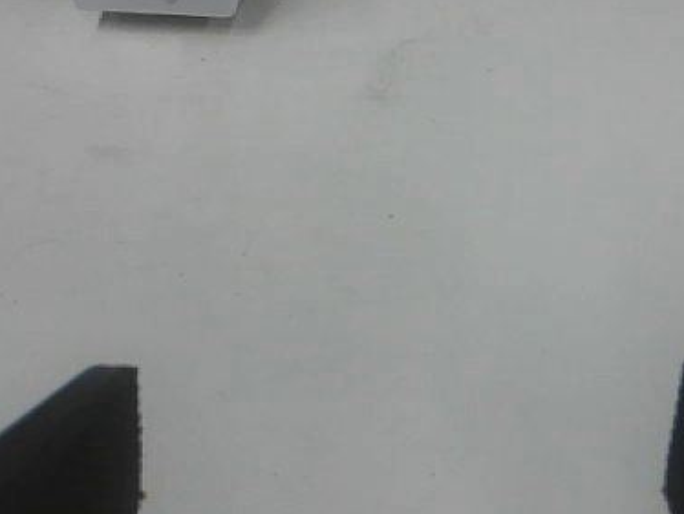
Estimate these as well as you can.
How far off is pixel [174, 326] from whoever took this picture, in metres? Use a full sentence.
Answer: In this image, the depth of pixel [174, 326] is roughly 0.418 metres.
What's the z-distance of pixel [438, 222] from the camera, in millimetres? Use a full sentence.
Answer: From the viewpoint of this photo, pixel [438, 222] is 443 millimetres away.
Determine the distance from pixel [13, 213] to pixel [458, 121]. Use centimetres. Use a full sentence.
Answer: The straight-line distance between pixel [13, 213] and pixel [458, 121] is 22.8 centimetres.
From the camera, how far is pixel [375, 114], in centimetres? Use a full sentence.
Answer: Pixel [375, 114] appears at a camera distance of 48.7 centimetres.
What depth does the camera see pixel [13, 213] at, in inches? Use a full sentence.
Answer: From where the picture was taken, pixel [13, 213] is about 18.2 inches away.
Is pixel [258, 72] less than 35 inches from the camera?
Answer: yes
